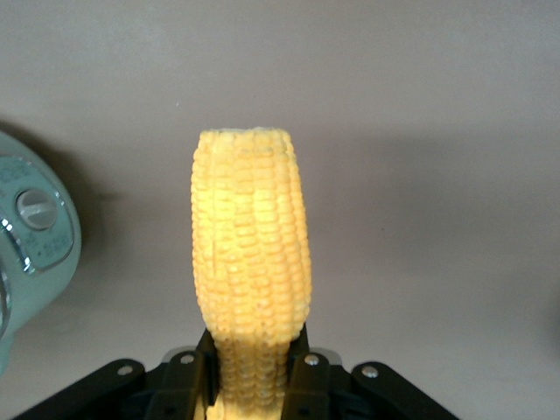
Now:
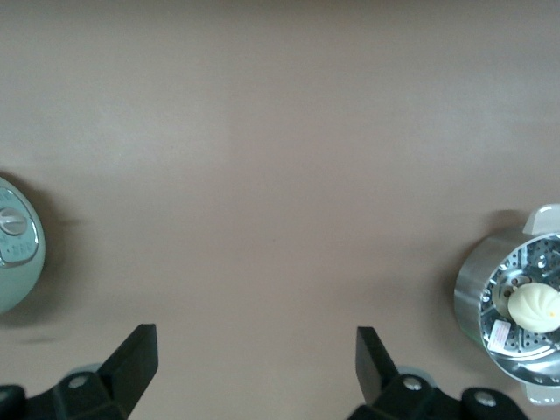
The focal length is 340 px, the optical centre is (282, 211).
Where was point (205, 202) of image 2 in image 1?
hidden
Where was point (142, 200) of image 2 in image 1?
hidden
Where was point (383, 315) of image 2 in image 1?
[501, 319]
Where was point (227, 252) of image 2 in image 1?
[322, 242]
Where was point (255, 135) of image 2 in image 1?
[380, 82]
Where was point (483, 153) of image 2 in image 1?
out of view
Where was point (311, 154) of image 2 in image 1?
[455, 115]
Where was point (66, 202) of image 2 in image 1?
[101, 169]
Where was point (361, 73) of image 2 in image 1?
out of view
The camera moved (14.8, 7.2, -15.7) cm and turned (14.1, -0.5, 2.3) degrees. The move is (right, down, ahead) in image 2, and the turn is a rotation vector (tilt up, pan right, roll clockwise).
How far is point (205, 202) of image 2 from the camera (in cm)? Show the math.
Match in image 1: hidden, so can't triangulate
Estimated depth ≈ 55.6 cm
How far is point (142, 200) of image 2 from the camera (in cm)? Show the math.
Match in image 1: hidden, so can't triangulate
Estimated depth ≈ 55.6 cm
